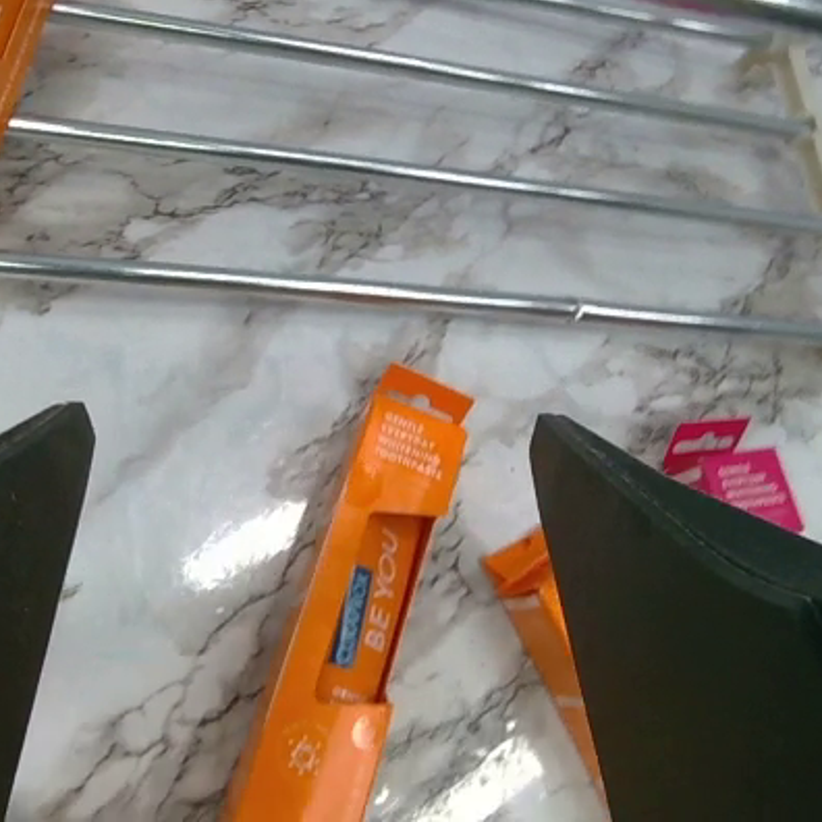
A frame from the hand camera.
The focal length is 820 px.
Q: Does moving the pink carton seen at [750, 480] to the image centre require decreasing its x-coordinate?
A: Yes.
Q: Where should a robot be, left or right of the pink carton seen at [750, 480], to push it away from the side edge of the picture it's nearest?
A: Right.
